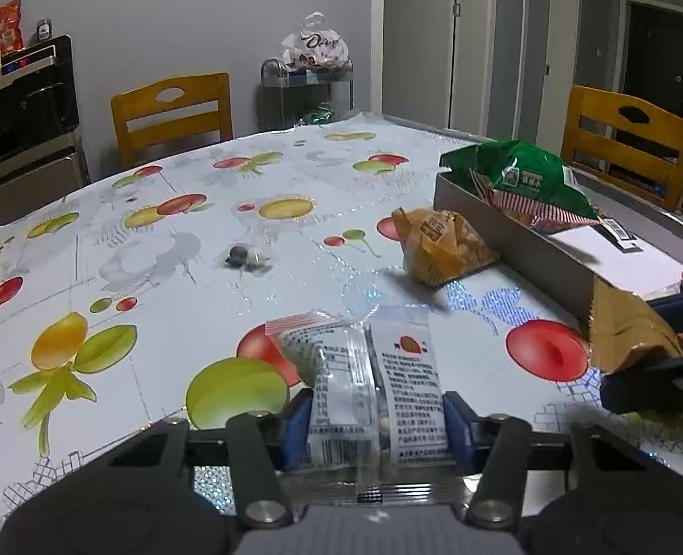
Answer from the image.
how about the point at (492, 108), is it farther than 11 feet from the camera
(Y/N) N
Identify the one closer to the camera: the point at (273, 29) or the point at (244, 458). point at (244, 458)
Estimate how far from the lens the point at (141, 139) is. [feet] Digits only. 3.7
